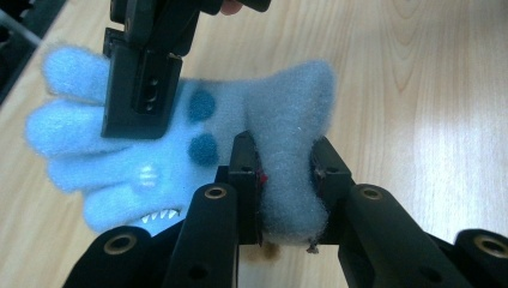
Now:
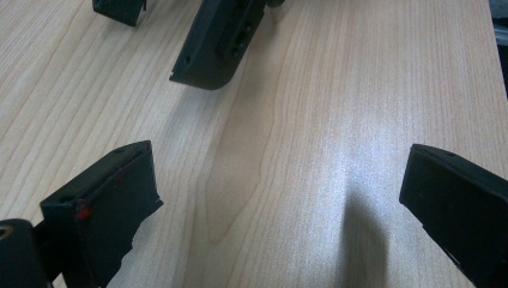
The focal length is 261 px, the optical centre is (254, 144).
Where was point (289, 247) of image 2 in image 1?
hidden
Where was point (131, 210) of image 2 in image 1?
on the gripper
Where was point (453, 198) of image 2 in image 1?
on the gripper
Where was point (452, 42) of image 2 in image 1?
out of view
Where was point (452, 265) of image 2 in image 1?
out of view
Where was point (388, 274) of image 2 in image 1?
out of view
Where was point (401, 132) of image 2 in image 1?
out of view
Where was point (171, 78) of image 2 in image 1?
moved
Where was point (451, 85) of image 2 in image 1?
out of view
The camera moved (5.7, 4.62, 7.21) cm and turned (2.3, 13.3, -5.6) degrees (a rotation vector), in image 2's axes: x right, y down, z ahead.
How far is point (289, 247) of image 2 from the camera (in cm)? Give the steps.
Same point in image 1: hidden, so can't triangulate
Estimated depth ≈ 10.5 cm
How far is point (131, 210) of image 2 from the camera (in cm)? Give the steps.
Same point in image 1: it moves with the camera, so can't triangulate
Estimated depth ≈ 7.2 cm
